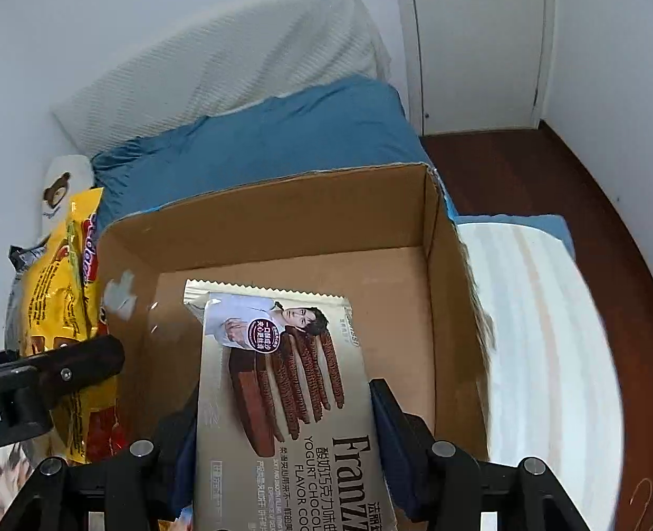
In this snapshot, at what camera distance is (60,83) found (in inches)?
34.84

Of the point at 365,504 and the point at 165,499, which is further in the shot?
the point at 365,504

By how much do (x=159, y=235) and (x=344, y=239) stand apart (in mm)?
197

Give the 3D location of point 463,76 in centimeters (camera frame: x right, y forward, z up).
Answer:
(50.7, 95.5, 69.1)

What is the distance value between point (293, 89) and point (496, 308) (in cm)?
108.4

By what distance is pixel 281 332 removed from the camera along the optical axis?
117 millimetres

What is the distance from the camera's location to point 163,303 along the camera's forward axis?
0.357 m

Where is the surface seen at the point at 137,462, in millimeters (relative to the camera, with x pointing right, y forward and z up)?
(-47, 60, -49)

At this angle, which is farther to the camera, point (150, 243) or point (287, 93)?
point (287, 93)

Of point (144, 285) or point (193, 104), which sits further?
point (193, 104)

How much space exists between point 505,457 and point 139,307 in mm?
410

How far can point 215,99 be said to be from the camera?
1.126 meters

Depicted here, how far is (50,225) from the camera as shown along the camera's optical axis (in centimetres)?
91.2

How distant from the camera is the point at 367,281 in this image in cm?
32.6

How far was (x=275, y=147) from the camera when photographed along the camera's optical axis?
3.016 ft

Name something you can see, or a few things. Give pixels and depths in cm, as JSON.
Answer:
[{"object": "beige Franzzi cookie pack", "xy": [289, 417], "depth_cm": 9.4}, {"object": "striped white blanket", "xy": [547, 364], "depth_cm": 24.3}, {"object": "open cardboard box", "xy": [294, 227], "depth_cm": 31.5}]

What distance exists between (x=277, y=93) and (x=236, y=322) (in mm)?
1198

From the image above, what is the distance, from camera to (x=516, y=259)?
1.018 feet
